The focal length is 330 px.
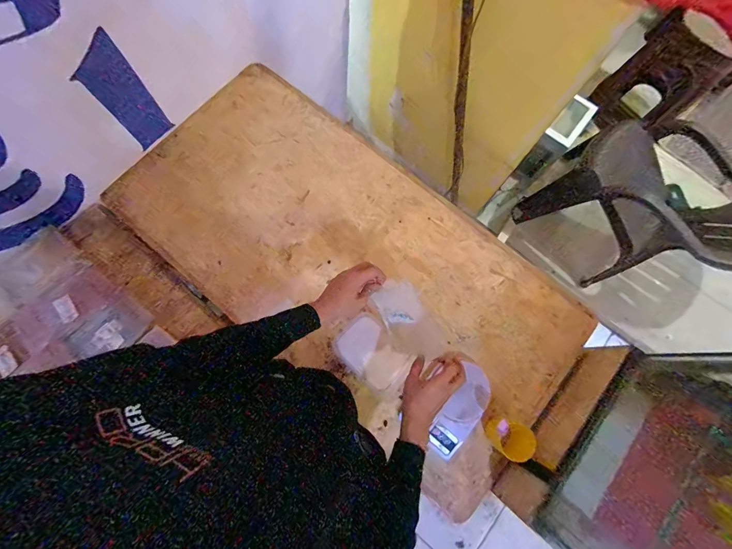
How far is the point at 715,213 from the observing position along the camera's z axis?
1.388m

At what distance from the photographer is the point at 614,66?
157.6 centimetres

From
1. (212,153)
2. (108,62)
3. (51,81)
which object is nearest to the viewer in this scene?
(51,81)

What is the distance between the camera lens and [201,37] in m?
0.811

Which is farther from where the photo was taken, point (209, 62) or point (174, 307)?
point (209, 62)

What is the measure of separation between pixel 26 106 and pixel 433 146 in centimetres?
121.9

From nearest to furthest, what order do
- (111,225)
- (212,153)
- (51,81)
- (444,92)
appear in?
1. (51,81)
2. (111,225)
3. (212,153)
4. (444,92)

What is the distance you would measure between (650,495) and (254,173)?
3.412 ft

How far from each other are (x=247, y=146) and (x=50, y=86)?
0.401 m

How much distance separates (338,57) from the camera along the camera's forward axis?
46.70 inches

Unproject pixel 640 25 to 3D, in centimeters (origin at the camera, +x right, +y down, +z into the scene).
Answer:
(114.7, -103.9, 139.6)

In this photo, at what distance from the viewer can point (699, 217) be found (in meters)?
1.416

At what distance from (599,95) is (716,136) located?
690 millimetres

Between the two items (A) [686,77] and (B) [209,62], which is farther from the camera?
(A) [686,77]

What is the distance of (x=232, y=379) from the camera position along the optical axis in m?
0.491

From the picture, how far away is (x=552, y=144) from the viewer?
1.498 m

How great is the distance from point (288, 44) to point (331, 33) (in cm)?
16.5

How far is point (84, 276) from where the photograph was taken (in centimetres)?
77.7

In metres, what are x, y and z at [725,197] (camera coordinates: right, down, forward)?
(1.859, -0.400, 1.731)

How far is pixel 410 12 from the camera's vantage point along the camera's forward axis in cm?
104.6

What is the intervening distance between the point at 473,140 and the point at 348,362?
2.888 ft

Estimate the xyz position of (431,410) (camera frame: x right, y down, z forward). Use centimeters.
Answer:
(11.3, 23.4, 57.4)

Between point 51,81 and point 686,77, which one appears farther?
point 686,77
